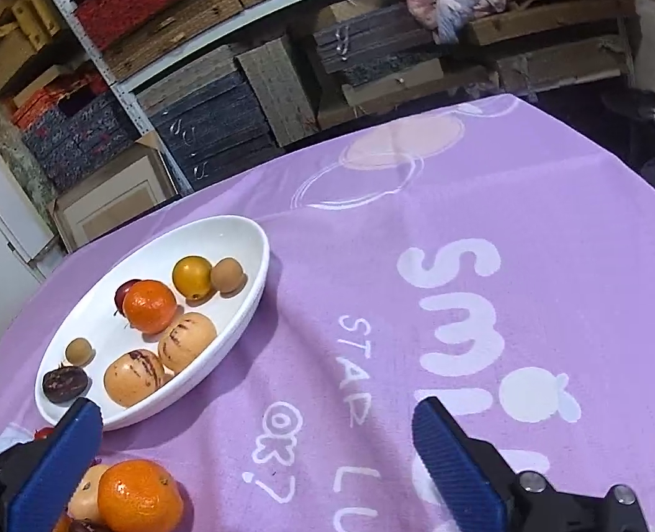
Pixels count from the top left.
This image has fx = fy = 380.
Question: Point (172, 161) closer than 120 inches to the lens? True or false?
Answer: true

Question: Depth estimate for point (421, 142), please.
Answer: roughly 16.9 inches

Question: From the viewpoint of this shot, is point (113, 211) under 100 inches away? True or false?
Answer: true

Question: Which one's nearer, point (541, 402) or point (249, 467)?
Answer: point (541, 402)

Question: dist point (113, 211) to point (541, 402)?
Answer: roughly 60.4 inches

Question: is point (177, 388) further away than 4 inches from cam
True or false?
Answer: true

